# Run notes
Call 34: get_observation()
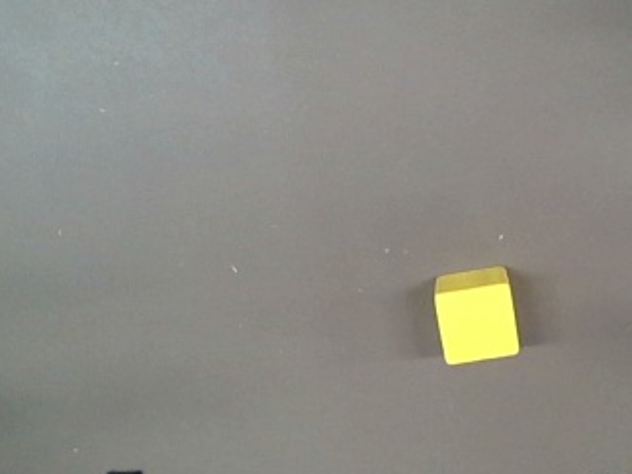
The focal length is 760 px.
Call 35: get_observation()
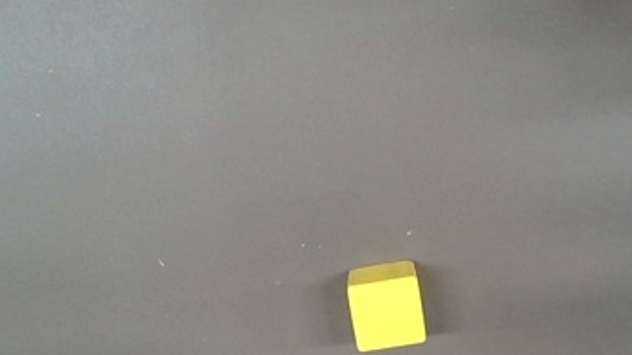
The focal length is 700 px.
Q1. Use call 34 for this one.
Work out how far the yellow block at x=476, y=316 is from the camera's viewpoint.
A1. 48.7 centimeters.

